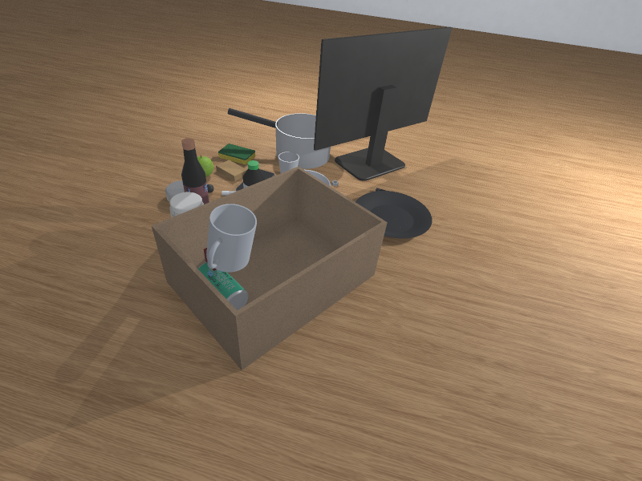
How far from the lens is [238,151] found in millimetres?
1324

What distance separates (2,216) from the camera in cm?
101.6

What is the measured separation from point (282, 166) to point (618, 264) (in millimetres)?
1017

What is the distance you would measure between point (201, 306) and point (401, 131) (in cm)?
118.8

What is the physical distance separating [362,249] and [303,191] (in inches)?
10.82

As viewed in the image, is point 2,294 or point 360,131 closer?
point 2,294

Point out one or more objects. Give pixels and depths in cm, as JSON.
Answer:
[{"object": "sponge", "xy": [237, 154], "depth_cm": 131.1}, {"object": "pot", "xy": [291, 143], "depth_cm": 126.4}, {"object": "monitor", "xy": [375, 92], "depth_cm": 119.1}, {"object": "bottle", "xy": [193, 171], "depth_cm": 96.3}]

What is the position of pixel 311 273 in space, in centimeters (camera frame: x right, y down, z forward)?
(-1.8, 6.4, 72.8)

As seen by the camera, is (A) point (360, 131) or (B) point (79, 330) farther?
(A) point (360, 131)

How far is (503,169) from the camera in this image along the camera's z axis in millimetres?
1428

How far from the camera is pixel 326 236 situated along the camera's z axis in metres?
1.026

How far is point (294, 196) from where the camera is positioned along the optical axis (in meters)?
1.040

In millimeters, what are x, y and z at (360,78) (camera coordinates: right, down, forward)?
(117, -480, 1121)

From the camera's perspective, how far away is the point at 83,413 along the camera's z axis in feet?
2.145

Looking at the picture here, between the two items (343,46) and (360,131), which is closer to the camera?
(343,46)

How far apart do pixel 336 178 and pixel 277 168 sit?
0.207 meters

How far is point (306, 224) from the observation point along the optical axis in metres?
1.071

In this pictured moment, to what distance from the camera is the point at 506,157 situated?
1505 millimetres
